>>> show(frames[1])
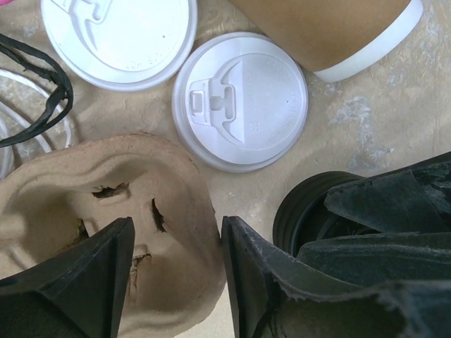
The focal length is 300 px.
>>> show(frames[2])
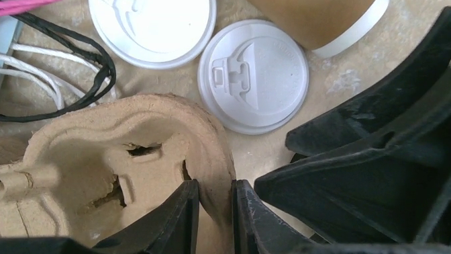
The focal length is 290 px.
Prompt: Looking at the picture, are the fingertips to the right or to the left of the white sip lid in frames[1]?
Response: right

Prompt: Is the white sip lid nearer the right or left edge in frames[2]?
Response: left

